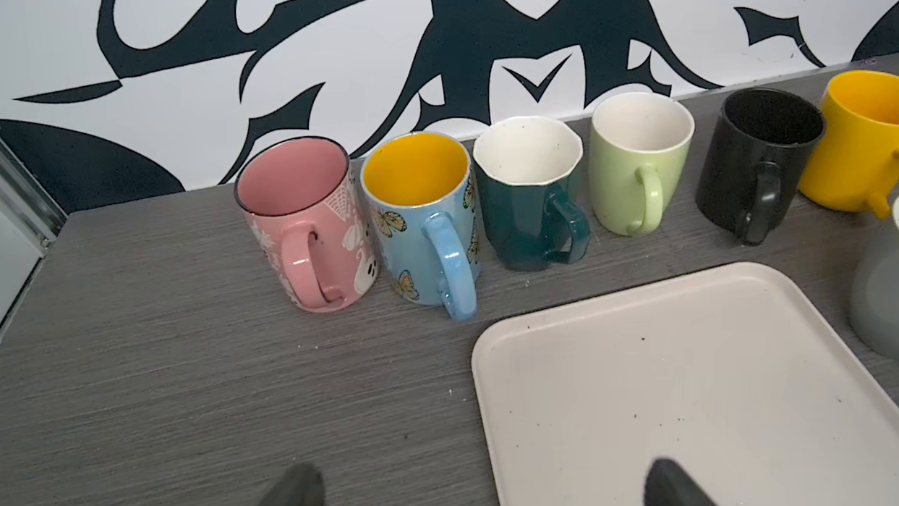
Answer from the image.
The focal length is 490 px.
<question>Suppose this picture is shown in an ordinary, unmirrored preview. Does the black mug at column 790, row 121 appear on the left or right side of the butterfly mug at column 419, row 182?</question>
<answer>right</answer>
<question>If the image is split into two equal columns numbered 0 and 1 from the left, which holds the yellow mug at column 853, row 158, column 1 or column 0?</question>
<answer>column 1</answer>
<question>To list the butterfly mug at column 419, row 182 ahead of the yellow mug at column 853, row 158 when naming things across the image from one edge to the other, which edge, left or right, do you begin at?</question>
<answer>left</answer>
